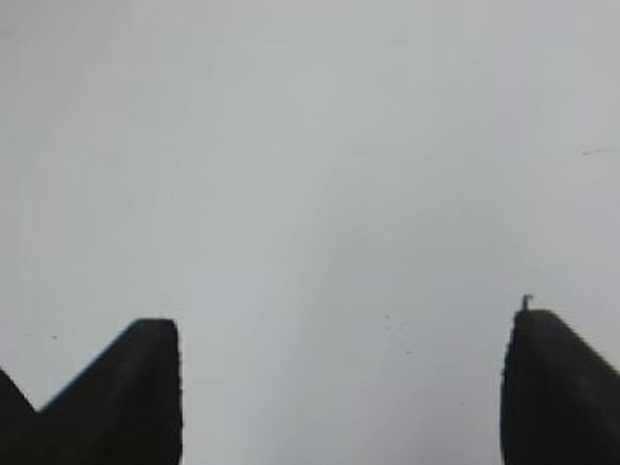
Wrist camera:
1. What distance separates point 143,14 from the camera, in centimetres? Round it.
around 39 cm
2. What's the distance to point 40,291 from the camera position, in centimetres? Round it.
around 33 cm
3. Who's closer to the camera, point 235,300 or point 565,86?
point 235,300
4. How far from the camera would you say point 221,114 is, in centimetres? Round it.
around 37 cm
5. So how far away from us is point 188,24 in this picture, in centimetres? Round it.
around 39 cm
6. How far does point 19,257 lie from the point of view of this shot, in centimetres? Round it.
around 34 cm
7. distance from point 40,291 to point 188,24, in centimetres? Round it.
around 14 cm
